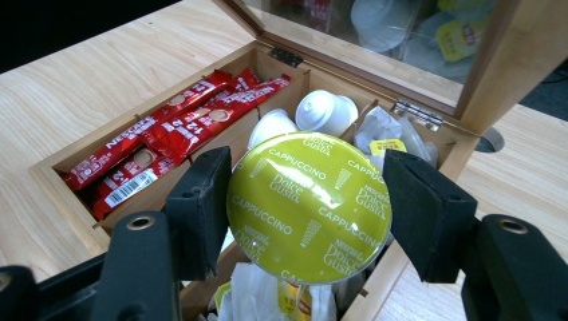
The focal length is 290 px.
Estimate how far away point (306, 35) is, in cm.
24.9
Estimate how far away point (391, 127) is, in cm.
23.2
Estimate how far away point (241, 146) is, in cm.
24.1
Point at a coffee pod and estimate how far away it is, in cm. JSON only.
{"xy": [326, 111], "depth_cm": 22.9}
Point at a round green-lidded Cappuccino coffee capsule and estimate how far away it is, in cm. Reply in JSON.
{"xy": [308, 202], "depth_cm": 7.9}
